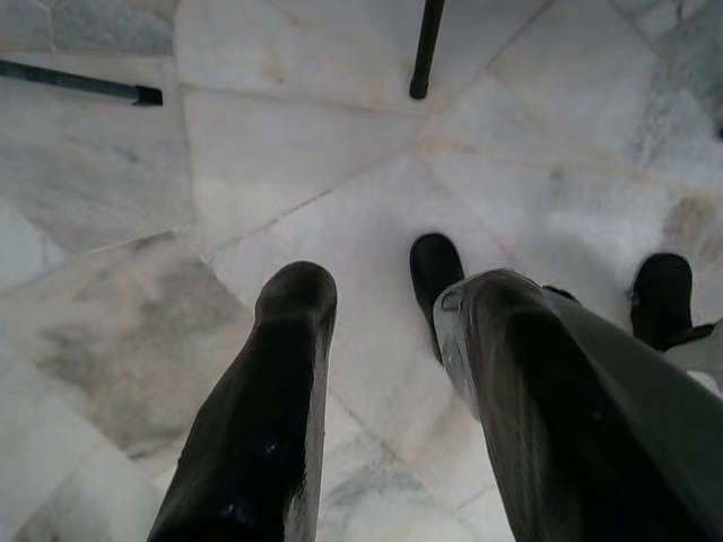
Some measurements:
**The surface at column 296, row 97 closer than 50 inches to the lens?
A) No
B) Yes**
B)

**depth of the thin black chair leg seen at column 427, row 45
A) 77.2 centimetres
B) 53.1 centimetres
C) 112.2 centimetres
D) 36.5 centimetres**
B)

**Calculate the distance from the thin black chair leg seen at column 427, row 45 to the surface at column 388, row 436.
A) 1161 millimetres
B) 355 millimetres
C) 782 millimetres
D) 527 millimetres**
D)

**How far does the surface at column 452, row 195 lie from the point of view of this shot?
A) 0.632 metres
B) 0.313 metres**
A)

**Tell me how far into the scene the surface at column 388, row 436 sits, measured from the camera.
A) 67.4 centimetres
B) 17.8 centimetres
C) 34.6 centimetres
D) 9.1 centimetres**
A)

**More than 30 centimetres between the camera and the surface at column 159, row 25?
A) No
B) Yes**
B)

